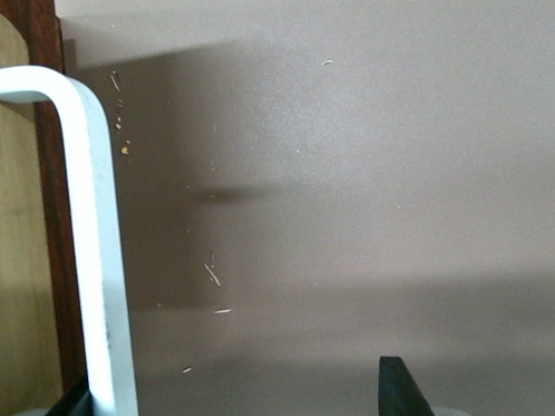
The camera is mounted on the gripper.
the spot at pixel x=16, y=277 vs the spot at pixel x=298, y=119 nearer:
the spot at pixel x=16, y=277
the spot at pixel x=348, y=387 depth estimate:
10.5 inches
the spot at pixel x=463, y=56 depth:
9.6 inches
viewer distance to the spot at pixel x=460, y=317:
9.9 inches
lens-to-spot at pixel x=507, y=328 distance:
9.7 inches
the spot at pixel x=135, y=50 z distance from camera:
11.1 inches
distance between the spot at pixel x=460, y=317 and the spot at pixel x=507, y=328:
1.0 inches
